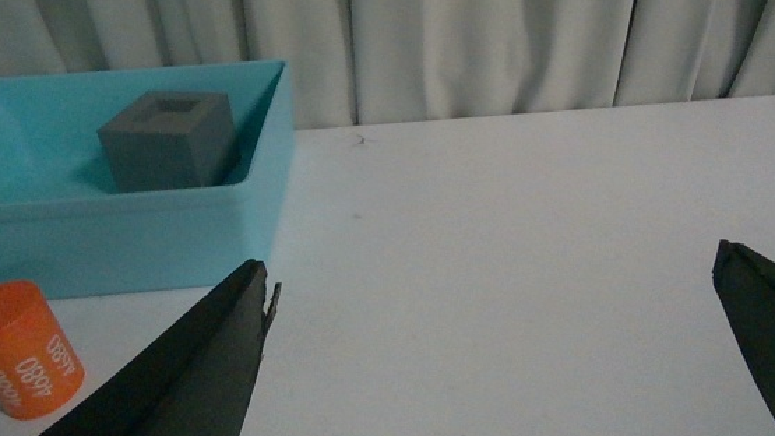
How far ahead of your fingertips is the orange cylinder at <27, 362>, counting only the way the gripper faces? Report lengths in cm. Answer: That'd be 15.1 cm.
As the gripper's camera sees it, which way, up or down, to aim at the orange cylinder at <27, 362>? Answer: That's a move down.
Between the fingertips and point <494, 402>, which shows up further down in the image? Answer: In the image, point <494, 402> appears further down.
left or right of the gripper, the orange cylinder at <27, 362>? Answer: Going by the photo, left.
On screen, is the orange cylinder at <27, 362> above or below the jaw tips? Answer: In the 2D image, the orange cylinder at <27, 362> is below the jaw tips.
